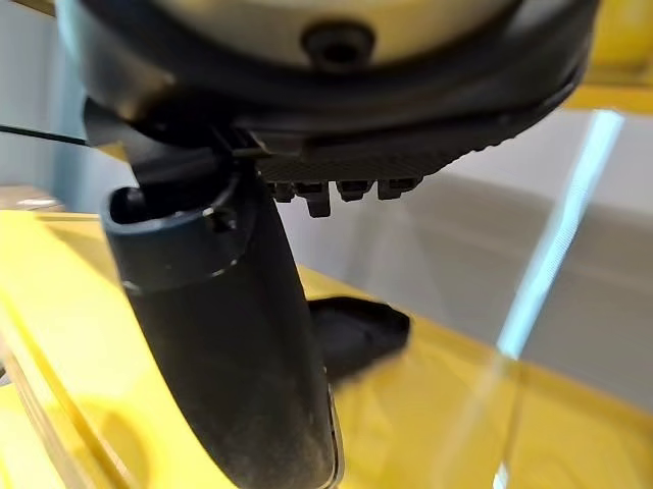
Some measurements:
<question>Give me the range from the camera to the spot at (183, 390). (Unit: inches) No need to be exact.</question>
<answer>3 in.</answer>
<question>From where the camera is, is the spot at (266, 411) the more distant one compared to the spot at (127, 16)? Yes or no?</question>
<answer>Yes.</answer>
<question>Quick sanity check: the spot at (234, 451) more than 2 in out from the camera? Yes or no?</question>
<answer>Yes.</answer>
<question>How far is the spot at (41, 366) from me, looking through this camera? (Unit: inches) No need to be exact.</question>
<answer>10 in.</answer>
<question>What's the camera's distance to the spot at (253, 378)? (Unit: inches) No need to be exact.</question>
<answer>3 in.</answer>
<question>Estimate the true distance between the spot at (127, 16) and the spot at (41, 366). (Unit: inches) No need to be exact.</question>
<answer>13 in.</answer>
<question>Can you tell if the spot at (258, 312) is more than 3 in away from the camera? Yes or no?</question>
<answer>No.</answer>
